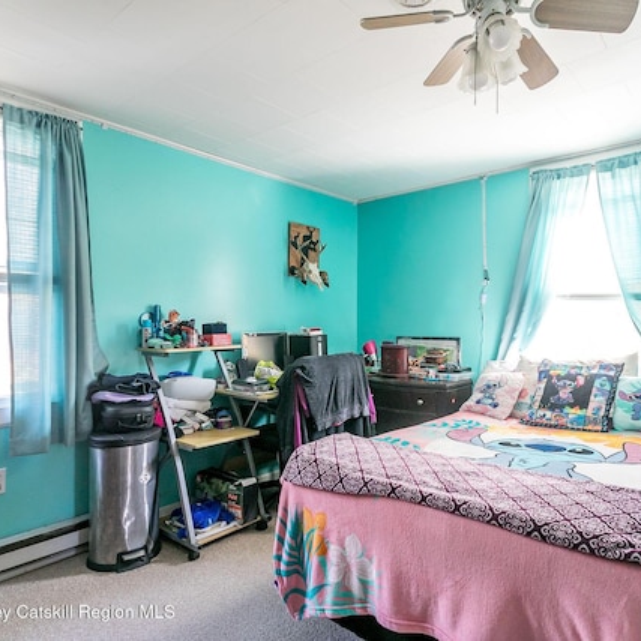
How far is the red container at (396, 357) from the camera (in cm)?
368.6
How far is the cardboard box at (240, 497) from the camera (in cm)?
278.7
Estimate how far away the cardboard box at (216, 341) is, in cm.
307.4
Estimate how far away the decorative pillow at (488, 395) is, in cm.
287.3
